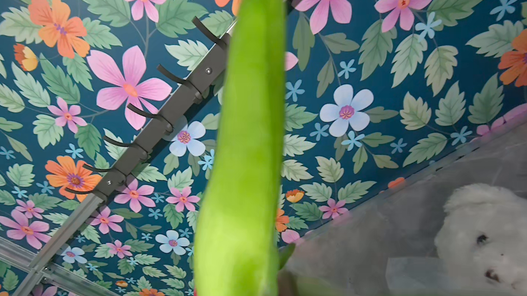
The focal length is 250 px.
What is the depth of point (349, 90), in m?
0.41
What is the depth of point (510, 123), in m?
0.41
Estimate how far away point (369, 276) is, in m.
0.42
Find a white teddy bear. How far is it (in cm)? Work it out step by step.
Pixel: (507, 244)
Edges: (504, 295), (515, 194)
Apparent size = sqrt((515 - 504)^2 + (295 - 194)^2) = 102 px
Physical size: about 9.8 cm
Depth = focal length * physical size / apparent size = 250 * 9.8 / 102 = 24.0 cm
